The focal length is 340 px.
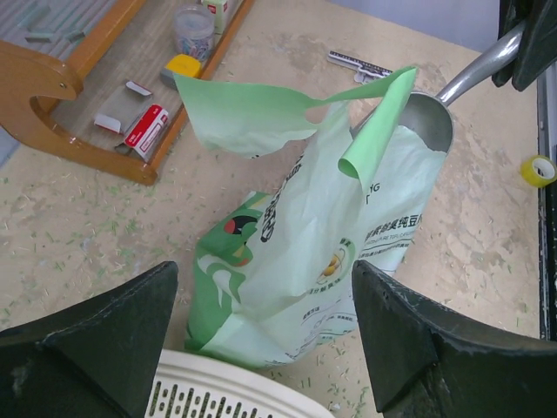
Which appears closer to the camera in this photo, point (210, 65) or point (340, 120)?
point (340, 120)

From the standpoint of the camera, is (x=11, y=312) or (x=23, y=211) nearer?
(x=11, y=312)

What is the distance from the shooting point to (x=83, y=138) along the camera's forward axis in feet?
1.44

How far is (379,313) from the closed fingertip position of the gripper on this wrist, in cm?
5.5

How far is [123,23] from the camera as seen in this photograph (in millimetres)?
331

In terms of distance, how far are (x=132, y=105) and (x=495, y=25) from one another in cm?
63.0

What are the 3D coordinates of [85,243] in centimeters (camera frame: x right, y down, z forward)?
(-23.2, 3.7, 39.5)

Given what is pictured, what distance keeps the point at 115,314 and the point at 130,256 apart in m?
0.33

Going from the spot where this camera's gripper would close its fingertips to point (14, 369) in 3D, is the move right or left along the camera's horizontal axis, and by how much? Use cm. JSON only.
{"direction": "left", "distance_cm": 3.7}

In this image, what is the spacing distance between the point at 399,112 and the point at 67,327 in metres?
0.15

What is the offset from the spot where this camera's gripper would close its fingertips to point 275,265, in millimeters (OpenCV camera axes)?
(3, 10, 75)

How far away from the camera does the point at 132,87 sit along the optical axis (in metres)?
0.46

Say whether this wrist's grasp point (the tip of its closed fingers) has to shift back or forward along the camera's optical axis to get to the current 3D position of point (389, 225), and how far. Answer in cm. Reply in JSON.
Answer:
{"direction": "forward", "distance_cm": 13.2}

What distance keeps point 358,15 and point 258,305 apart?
588 mm

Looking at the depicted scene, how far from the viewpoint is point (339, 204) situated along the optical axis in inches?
8.54

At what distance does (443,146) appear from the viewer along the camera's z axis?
29.3cm

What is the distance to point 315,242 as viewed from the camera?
0.22 metres

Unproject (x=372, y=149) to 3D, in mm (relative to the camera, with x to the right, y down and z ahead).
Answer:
(37, -26, 141)

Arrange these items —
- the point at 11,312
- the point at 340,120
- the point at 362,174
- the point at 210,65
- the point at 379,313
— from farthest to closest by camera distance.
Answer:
the point at 210,65, the point at 11,312, the point at 340,120, the point at 362,174, the point at 379,313

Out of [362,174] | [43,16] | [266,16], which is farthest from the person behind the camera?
[266,16]

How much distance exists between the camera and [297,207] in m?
0.21

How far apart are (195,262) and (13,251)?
24.5 centimetres

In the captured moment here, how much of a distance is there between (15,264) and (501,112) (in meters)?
0.73

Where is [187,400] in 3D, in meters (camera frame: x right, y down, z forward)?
(-0.077, 0.151, 0.269)

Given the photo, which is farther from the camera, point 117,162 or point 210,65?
point 210,65

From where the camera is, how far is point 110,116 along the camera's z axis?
44.7 centimetres

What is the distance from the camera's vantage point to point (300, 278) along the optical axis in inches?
8.84
